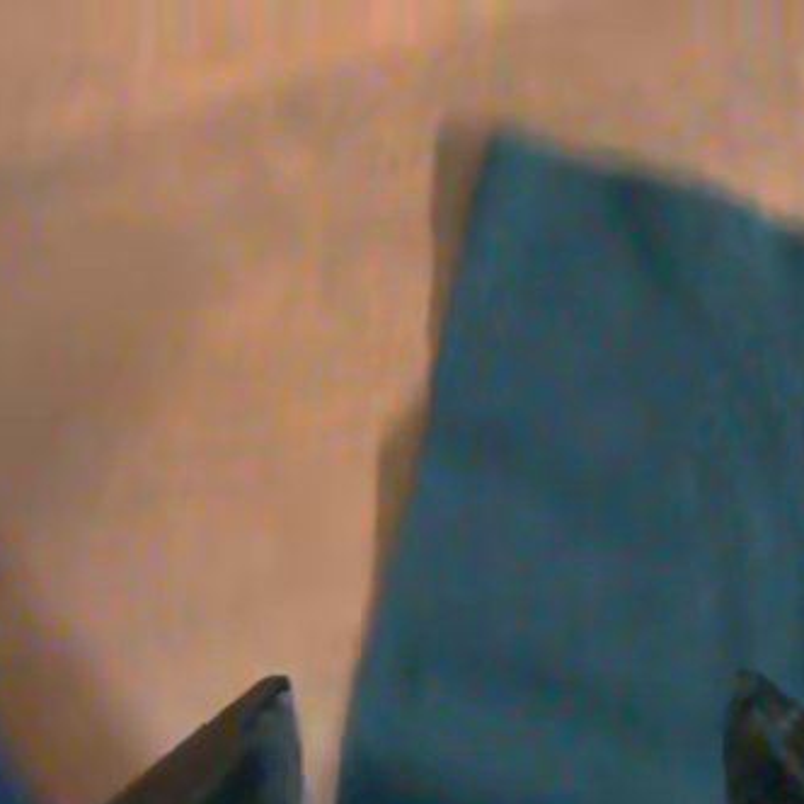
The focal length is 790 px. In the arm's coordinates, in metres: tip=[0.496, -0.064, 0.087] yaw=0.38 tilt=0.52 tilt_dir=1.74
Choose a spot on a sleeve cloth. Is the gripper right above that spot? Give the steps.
Sleeve cloth: pixel (638, 485)
Spot straight below the gripper: (465, 598)
Error right in the image ≈ 0.042 m
Error up in the image ≈ 0.027 m
Image right, in the arm's axes = (cos(yaw), sin(yaw)) = (cos(0.38), sin(0.38)) = (0.929, 0.371)
Image up, in the arm's axes = (-sin(yaw), cos(yaw)) = (-0.371, 0.929)
Move = error right × image right + error up × image up = 0.042 × (0.929, 0.371) + 0.027 × (-0.371, 0.929) = (0.029, 0.041) m
Target = tip + move = (0.496, -0.064) + (0.029, 0.041) = (0.525, -0.023) m
Distance to move = √(0.029² + 0.041²) = 0.050 m
Lined up (within 0.02 m)? 0.050 ≥ 0.02, so no
